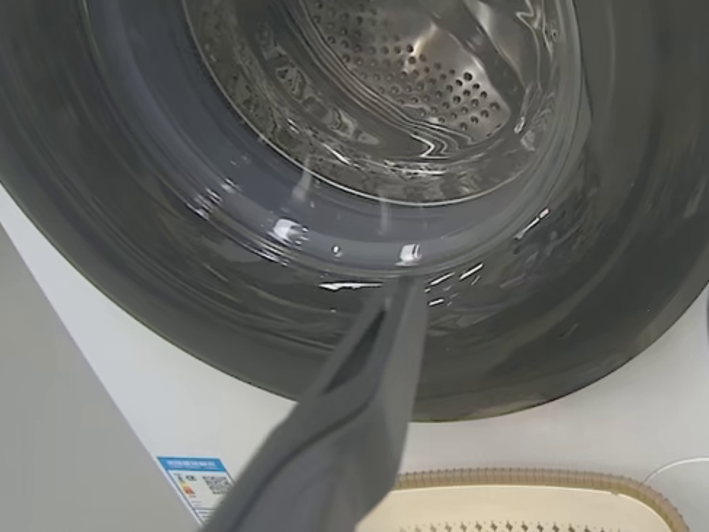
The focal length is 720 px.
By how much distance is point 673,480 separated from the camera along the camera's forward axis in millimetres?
502

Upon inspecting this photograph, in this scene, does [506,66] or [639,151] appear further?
[506,66]

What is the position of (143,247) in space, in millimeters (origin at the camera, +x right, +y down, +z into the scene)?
(-134, -13, 519)

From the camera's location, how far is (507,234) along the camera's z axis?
17.34 inches

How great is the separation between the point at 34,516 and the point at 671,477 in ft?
2.367

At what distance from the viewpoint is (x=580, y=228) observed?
0.382 metres

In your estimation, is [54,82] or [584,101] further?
[54,82]

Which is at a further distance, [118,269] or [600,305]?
[118,269]

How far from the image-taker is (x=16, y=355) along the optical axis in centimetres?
126.0

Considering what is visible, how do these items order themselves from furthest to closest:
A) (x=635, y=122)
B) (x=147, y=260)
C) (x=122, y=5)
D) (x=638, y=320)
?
1. (x=147, y=260)
2. (x=122, y=5)
3. (x=638, y=320)
4. (x=635, y=122)

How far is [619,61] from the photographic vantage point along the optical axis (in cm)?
32.2

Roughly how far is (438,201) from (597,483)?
0.233 m

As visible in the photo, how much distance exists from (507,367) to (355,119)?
0.190 meters

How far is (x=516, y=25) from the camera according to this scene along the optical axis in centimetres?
39.3

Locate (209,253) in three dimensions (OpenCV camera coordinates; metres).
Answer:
(-0.093, -0.009, 0.515)

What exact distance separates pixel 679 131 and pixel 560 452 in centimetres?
29.4

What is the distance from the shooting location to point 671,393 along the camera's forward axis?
1.498 ft

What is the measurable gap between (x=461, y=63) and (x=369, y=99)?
0.229 ft

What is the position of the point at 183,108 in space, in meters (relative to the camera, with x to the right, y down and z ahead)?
(-0.109, -0.105, 0.513)

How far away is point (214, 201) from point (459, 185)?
0.547 ft

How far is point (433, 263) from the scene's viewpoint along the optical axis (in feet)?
1.572

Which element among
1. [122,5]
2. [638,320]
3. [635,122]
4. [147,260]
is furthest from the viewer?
[147,260]

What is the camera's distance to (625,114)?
13.10 inches
